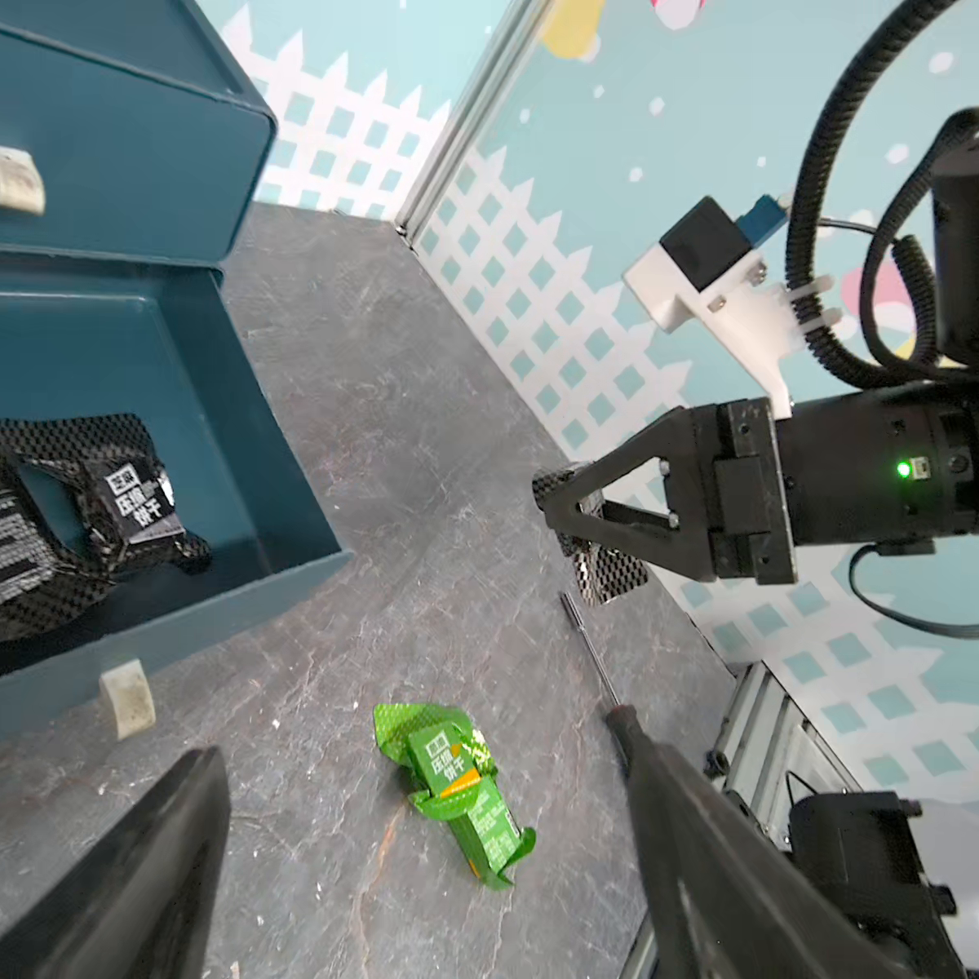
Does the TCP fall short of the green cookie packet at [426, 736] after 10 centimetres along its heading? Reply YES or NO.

YES

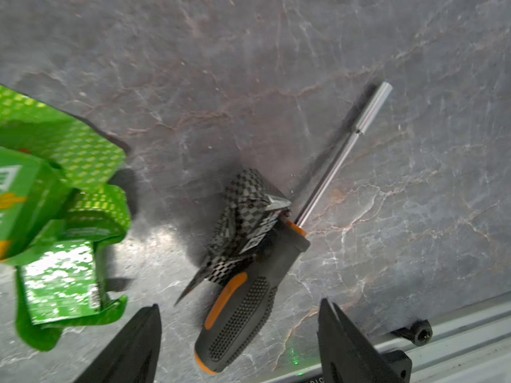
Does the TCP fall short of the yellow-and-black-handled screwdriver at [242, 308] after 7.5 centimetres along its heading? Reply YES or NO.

NO

